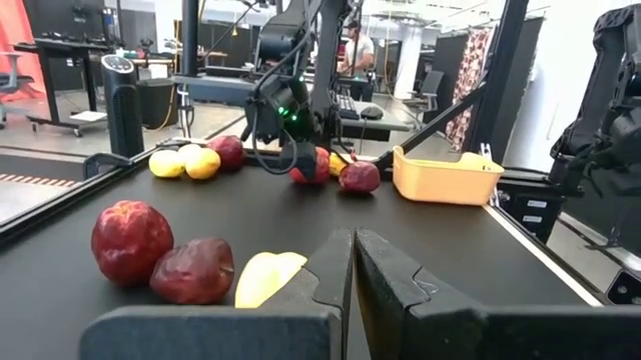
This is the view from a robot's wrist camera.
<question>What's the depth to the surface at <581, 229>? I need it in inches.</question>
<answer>106.7in.</answer>
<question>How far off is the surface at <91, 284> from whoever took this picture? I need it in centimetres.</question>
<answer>33.6cm.</answer>
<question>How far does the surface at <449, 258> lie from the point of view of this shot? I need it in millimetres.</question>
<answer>462mm.</answer>
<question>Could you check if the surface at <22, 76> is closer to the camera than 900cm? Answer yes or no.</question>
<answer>Yes.</answer>
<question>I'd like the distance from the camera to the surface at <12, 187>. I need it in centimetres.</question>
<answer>233.3cm.</answer>
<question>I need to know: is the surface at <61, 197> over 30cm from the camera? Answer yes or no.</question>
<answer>Yes.</answer>
